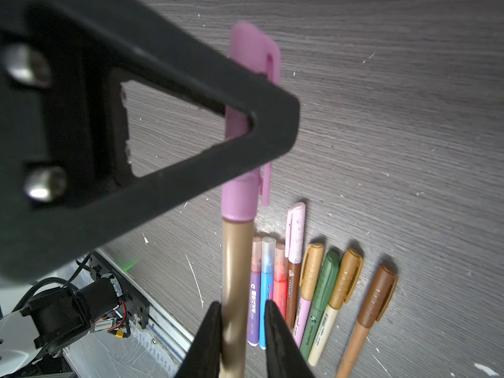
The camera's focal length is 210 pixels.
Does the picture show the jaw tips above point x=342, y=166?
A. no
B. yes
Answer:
A
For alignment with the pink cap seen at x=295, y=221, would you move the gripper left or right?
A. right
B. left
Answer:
A
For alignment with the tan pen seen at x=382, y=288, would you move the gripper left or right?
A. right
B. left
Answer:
A
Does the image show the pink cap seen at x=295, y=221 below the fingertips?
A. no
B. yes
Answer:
A
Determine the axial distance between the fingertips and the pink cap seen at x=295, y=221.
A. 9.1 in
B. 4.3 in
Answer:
B
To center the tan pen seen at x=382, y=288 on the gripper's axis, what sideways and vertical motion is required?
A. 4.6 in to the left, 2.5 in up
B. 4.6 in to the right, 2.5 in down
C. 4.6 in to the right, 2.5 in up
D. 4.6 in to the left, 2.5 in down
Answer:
B
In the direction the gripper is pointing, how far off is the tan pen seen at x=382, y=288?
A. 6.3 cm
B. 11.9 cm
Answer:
A
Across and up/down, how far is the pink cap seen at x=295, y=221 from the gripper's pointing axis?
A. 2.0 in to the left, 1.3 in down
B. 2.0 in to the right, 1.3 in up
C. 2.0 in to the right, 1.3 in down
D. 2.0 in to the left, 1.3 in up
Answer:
C
